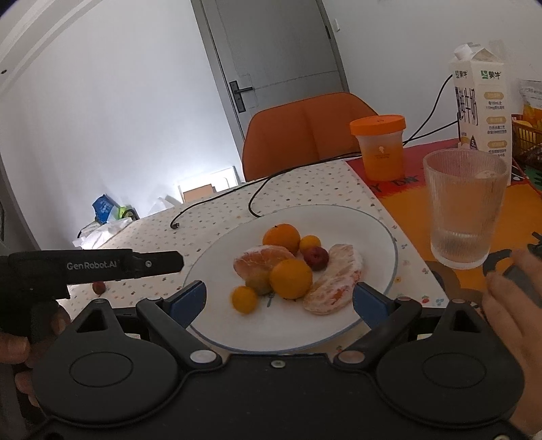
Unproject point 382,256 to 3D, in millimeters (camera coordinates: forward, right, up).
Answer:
(210, 92, -28)

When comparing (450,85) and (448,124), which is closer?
(450,85)

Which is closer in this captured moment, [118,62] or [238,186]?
[238,186]

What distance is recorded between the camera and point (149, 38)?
4.275 ft

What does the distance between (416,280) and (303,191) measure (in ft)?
1.011

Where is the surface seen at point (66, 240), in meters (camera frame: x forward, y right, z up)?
(1.973, -2.241, -0.172)

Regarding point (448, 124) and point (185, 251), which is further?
point (448, 124)

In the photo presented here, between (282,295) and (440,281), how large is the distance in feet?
0.499

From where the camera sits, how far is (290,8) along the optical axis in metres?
1.303

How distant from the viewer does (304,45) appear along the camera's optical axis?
56.84 inches

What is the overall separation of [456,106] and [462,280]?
78.7cm

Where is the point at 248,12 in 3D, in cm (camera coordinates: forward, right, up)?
(130.1, -21.4, 148.1)

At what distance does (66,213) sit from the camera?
1.847m

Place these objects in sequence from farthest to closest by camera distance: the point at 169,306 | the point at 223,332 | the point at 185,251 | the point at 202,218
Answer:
the point at 202,218, the point at 185,251, the point at 223,332, the point at 169,306

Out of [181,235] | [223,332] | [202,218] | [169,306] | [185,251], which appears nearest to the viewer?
[169,306]

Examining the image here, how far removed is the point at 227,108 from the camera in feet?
5.311

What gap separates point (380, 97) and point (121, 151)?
188.7cm

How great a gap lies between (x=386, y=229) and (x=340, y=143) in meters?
0.622

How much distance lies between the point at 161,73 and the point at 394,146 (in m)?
1.772

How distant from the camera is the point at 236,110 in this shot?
1630mm

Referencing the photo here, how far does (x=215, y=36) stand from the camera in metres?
1.367

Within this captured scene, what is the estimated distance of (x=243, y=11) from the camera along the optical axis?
129.2cm

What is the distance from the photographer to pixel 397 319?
0.241 ft
